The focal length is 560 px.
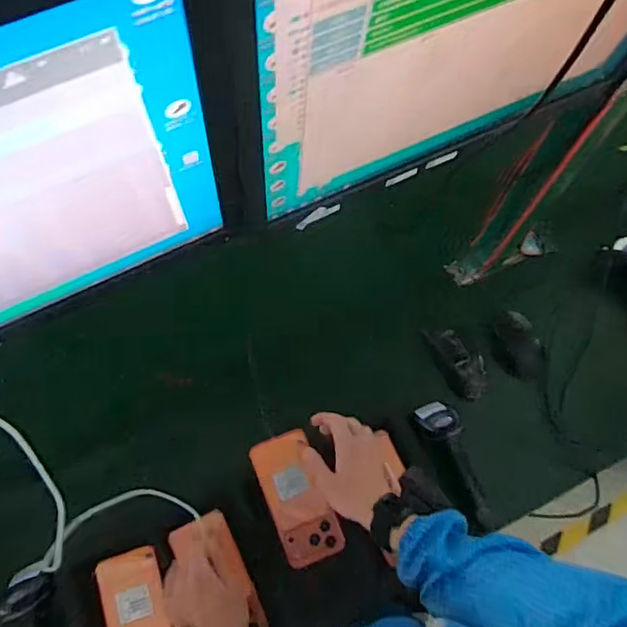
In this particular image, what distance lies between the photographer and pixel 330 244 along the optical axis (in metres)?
0.787

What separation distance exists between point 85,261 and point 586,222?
30.58 inches

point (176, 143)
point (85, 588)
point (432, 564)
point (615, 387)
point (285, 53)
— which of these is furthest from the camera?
point (615, 387)

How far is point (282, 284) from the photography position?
77.5 cm

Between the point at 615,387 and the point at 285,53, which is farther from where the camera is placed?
the point at 615,387

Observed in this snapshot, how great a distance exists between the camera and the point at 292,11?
0.251 metres

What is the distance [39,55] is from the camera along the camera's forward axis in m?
0.204

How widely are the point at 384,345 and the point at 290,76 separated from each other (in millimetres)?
580

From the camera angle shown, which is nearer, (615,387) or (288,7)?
(288,7)

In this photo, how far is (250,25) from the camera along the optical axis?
246mm

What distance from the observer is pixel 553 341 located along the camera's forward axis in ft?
2.961

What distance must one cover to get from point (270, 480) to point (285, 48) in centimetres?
56.1

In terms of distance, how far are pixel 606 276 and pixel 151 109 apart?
83.2 cm

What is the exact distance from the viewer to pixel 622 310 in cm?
88.6

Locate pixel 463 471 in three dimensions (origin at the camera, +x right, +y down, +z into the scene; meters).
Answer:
(0.210, 0.221, 0.780)

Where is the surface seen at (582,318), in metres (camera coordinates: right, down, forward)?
(0.435, 0.009, 0.902)

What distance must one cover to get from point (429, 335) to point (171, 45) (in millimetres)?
692

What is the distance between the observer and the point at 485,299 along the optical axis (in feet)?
2.995

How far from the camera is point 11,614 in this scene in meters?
0.704

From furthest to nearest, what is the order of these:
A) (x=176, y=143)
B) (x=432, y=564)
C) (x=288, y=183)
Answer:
(x=432, y=564), (x=288, y=183), (x=176, y=143)

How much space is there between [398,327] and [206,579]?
0.430 metres

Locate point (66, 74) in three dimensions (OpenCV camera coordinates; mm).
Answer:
(-97, -94, 219)

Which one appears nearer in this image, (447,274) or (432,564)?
(432,564)
